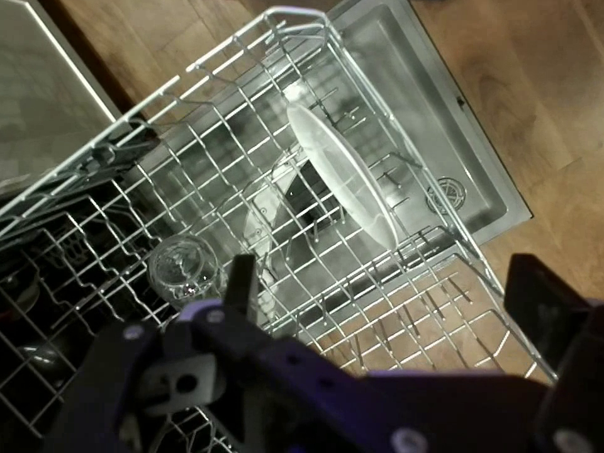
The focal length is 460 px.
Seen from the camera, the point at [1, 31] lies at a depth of 83.0 cm.
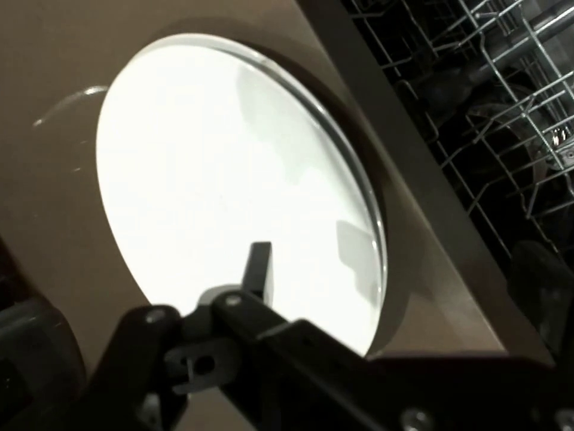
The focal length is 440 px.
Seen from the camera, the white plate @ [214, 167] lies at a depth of 23.1 cm.
